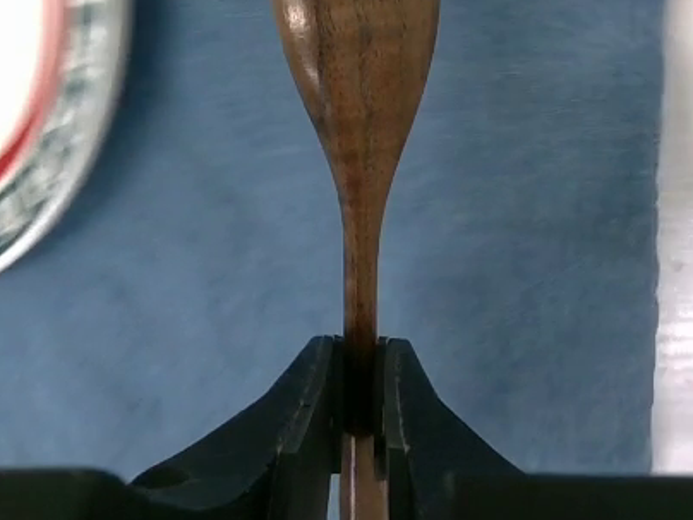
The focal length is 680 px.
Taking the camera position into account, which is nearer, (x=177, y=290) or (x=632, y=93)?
(x=632, y=93)

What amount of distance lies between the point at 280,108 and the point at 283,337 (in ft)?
0.219

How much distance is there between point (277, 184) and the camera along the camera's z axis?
0.620ft

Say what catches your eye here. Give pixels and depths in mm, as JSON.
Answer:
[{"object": "wooden spoon", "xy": [352, 16], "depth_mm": 108}]

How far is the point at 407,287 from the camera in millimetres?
188

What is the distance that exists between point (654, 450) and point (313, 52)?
156mm

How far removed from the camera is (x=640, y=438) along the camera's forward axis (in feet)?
0.605

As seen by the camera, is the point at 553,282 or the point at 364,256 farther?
the point at 553,282

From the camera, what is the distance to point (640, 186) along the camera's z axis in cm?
16.3

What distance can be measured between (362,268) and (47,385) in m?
0.146

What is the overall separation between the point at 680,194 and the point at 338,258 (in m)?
0.092

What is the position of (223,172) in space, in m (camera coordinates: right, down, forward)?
(-0.034, -0.024, 0.191)

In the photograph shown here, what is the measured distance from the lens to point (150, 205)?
7.86 inches

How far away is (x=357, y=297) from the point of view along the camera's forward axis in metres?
0.132

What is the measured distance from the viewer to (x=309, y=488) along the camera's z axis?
0.099 m

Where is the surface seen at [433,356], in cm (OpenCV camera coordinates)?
(2.5, 2.8, 19.2)

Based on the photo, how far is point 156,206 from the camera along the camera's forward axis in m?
0.199

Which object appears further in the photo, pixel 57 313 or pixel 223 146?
pixel 57 313
